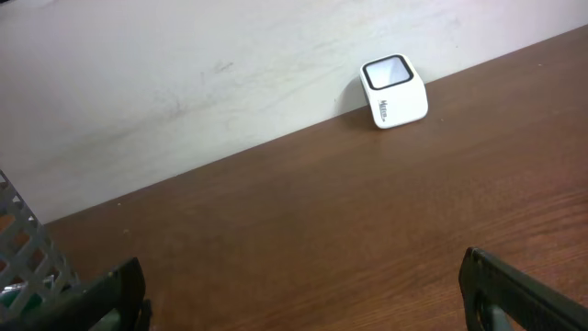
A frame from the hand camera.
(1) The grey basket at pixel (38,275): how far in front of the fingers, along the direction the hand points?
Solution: 0.12 m.
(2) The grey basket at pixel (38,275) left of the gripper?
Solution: Yes.
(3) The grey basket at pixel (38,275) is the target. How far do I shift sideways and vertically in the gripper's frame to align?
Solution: 0.23 m to the left and 0.13 m down.
